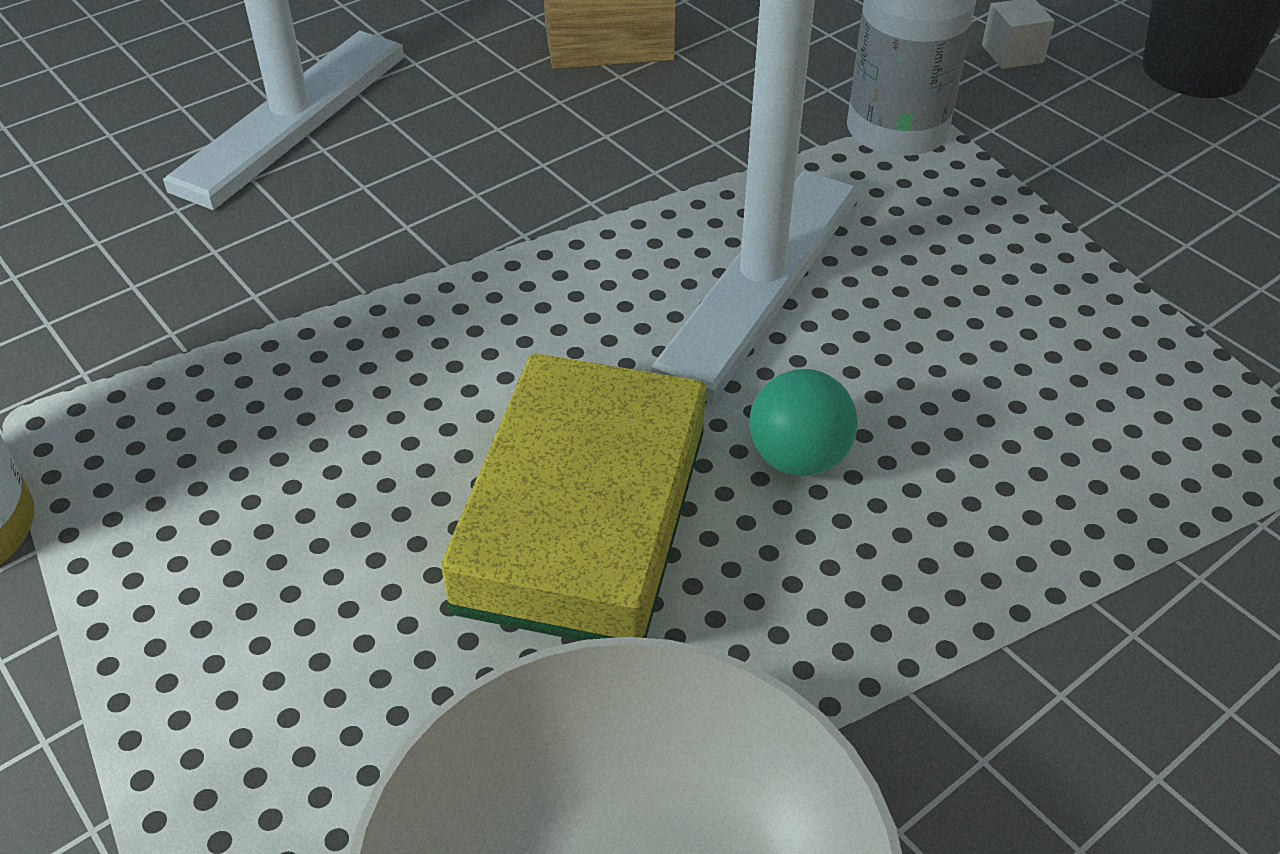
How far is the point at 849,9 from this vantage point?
786 millimetres

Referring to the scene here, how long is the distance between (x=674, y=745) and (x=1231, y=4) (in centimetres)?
49.6

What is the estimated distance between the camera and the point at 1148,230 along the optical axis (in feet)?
2.108

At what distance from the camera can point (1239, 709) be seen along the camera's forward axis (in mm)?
460

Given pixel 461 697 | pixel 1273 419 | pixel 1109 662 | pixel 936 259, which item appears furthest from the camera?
pixel 936 259

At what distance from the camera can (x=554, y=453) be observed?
50.0 cm

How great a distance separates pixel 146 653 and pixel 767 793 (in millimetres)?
228

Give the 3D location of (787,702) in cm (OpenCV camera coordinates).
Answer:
(4.7, 8.8, 41.9)

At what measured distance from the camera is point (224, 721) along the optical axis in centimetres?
45.5

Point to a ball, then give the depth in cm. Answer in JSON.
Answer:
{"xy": [803, 422], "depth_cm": 50.2}

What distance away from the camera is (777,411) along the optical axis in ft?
1.660

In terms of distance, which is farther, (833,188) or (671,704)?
(833,188)

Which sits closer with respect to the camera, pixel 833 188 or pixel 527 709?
pixel 527 709

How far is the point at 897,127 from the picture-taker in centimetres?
67.1

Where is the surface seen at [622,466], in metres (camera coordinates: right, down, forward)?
(-0.007, 0.015, 0.496)

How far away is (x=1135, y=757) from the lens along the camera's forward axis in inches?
17.60

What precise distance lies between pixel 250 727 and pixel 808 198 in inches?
14.05

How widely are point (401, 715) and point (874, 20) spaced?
40.3 centimetres
